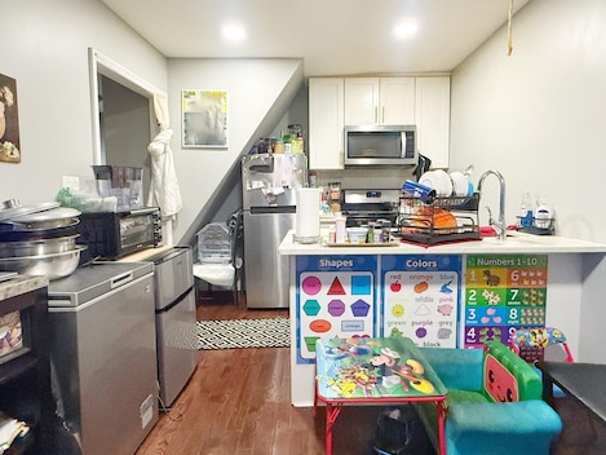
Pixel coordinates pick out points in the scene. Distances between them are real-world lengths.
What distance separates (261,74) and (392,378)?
2781 millimetres

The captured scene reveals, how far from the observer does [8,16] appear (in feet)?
4.98

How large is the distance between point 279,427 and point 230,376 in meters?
0.58

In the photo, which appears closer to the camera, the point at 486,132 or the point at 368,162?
the point at 486,132

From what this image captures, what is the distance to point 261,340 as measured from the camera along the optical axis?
266 cm

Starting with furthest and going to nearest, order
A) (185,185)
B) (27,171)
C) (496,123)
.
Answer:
1. (185,185)
2. (496,123)
3. (27,171)

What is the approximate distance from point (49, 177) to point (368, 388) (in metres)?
1.88

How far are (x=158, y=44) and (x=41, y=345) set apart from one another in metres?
2.56

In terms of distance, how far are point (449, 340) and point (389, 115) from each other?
102 inches

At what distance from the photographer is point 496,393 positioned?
1540 millimetres

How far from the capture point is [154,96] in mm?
2872

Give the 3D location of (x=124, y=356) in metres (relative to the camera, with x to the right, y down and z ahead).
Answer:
(-0.74, 0.53, 1.45)

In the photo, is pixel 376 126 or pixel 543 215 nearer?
pixel 543 215

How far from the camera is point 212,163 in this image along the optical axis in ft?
10.5

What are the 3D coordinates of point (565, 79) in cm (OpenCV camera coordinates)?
(150, -85, 180)

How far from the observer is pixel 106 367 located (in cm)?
134

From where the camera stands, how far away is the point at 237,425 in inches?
69.0

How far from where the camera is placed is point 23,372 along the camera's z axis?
3.72 ft

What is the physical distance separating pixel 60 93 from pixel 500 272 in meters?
2.55

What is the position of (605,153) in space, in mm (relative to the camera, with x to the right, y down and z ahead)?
(1498, -370, 1576)

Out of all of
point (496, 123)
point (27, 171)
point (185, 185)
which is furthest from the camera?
point (185, 185)

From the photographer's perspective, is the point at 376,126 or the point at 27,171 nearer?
the point at 27,171

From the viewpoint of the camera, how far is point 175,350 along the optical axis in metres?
1.93
